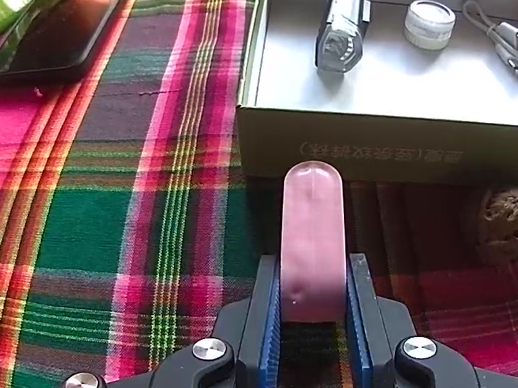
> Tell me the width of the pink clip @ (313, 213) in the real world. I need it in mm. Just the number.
17
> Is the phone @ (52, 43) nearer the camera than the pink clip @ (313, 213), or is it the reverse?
pink clip
